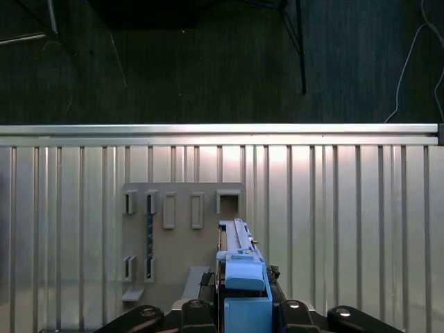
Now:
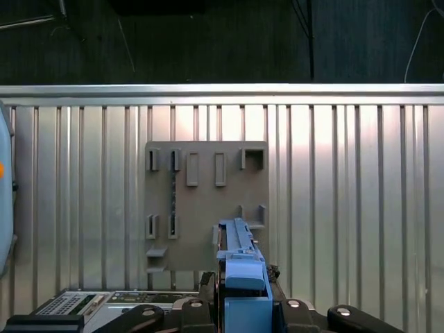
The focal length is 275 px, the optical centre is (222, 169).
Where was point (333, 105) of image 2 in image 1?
[311, 146]
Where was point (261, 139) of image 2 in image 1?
[238, 180]
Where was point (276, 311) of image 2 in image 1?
on the gripper
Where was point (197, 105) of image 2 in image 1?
[174, 146]
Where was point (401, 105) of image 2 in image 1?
[379, 145]
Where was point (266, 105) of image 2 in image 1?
[243, 146]
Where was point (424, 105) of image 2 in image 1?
[402, 145]
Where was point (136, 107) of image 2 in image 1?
[113, 148]
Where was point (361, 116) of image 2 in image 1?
[339, 156]
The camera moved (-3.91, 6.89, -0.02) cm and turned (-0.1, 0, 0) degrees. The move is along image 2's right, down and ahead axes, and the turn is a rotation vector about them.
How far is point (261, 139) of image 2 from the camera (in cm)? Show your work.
In image 1: (238, 180)
Lens distortion: small
With the camera's turn undone = (238, 180) rotated by (0.1, 0, 0) degrees = (238, 180)
Disparity in y = 180 - 139 = 41 px
Pixels from centre = 180 - 169 = 11 px
Depth = (focal length * move down - pixels from centre * move ahead) / disparity = (275 * 6.89 - 11 * (-0.02)) / 41 = (1894.75 - (-0.22)) / 41 = 1894.97 / 41 = 46.2 cm
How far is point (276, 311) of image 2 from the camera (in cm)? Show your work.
In image 1: it moves with the camera, so can't triangulate
Depth by eye: about 11.6 cm
